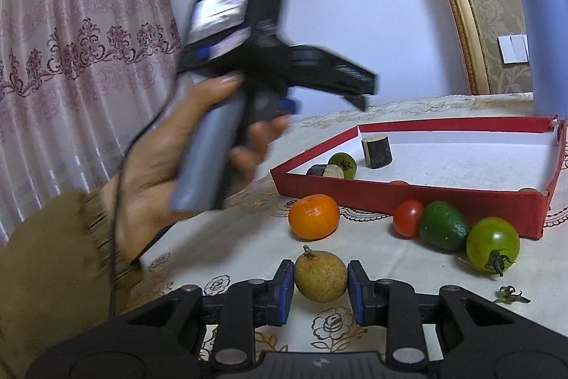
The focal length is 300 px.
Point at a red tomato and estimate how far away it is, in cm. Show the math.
Pixel: (409, 218)
Opposite edges: (403, 237), (411, 199)
Span in the image = sqrt((411 - 403)^2 + (237 - 199)^2) = 39 px
Actual span: about 3.0 cm
Distance from the camera = focal length * actual span / span in the image = 300 * 3.0 / 39 = 23.1 cm
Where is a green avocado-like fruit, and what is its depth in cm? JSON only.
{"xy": [444, 226], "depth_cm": 18.6}
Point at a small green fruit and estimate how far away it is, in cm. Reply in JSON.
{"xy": [343, 164], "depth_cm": 34.1}
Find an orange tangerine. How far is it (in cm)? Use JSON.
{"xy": [314, 217], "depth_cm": 25.0}
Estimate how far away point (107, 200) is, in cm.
17.0
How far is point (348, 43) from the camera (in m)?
1.02
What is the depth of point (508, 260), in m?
0.14
